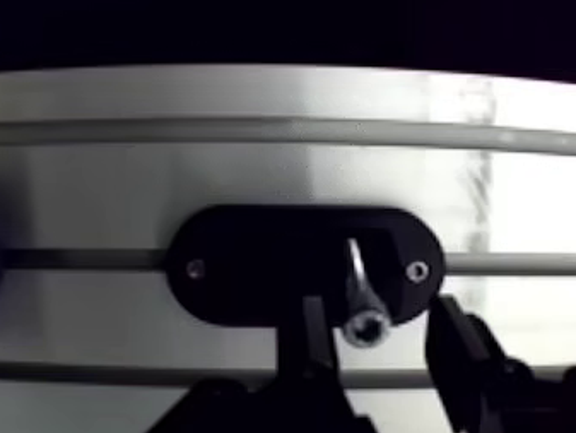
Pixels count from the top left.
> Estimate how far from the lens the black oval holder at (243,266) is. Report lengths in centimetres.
around 23.7 centimetres
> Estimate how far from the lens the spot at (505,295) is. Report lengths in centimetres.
around 25.6 centimetres
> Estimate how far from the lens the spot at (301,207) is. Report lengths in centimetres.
around 24.2 centimetres
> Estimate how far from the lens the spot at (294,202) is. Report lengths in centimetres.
around 24.5 centimetres
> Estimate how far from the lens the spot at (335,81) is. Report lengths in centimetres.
around 23.7 centimetres
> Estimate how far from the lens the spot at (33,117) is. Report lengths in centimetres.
around 23.5 centimetres
